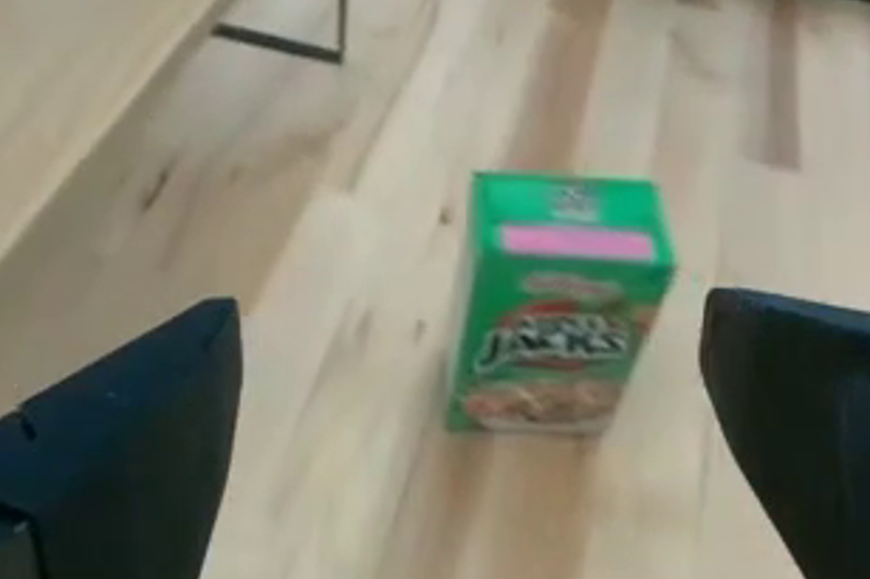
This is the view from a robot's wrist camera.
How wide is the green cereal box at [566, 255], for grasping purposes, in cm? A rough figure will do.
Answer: 7 cm
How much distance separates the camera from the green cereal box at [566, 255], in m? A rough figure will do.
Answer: 0.32 m
